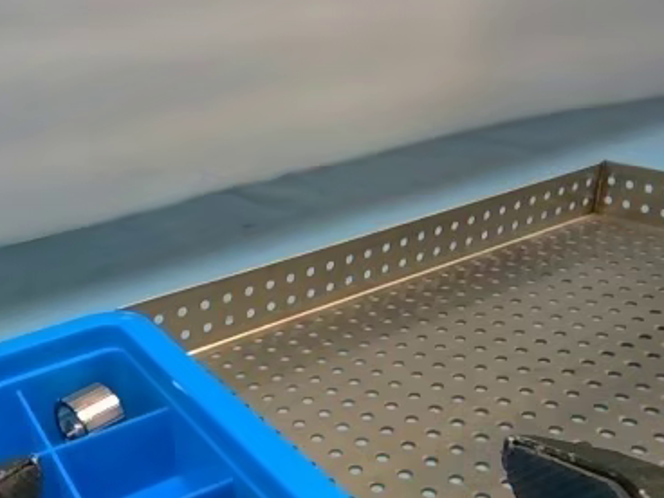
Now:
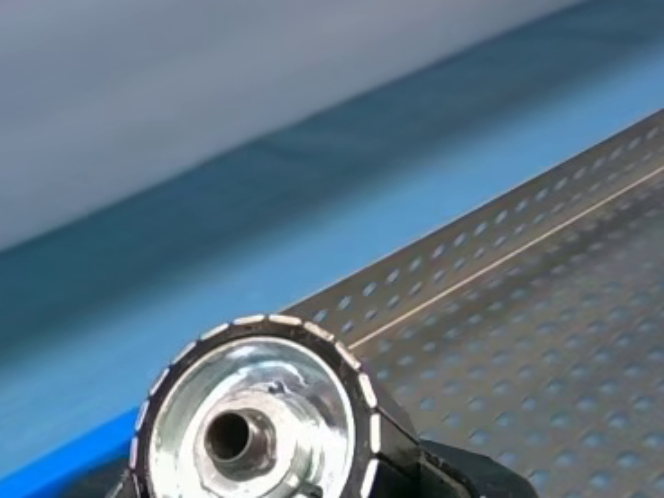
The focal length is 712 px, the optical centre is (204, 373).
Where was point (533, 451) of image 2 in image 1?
[394, 392]
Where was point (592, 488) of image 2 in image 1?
[431, 414]
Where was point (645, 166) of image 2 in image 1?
[528, 227]
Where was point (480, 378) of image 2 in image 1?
[368, 348]
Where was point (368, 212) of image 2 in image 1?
[309, 242]
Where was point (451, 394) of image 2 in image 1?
[343, 357]
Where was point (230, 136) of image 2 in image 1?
[207, 182]
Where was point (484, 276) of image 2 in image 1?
[387, 288]
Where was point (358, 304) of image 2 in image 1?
[281, 289]
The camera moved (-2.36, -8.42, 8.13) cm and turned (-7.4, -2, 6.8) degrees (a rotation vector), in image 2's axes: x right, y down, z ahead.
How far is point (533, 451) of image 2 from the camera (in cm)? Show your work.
In image 1: (394, 392)
Lens distortion: small
Corrected for the turn = (394, 392) rotated by (7.4, 2, -6.8) degrees = (418, 275)
Parallax in y = 275 − 451 = -176 px
Pixels from centre = 275 − 373 = -98 px
Depth = (focal length × move down − pixels from centre × move ahead) / parallax = (712 × (-8.42) − (-98) × 8.13) / (-176) = (-5995.04 − (-796.74)) / (-176) = -5198.3 / (-176) = 29.5 cm
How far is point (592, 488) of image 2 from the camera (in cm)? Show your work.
In image 1: (431, 414)
Lens distortion: small
Corrected for the turn = (431, 414) rotated by (7.4, 2, -6.8) degrees = (457, 293)
Parallax in y = 293 − 488 = -195 px
Pixels from centre = 293 − 373 = -80 px
Depth = (focal length × move down − pixels from centre × move ahead) / parallax = (712 × (-8.42) − (-80) × 8.13) / (-195) = (-5995.04 − (-650.4)) / (-195) = -5344.64 / (-195) = 27.4 cm
